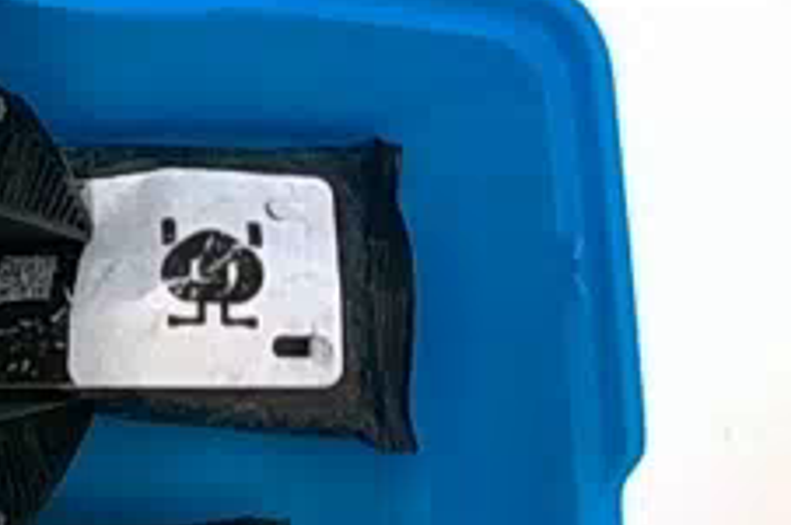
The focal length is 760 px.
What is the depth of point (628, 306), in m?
0.177
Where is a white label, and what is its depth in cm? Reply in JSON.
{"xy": [204, 309], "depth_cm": 18.9}
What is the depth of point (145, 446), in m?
0.214
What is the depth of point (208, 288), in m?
0.190
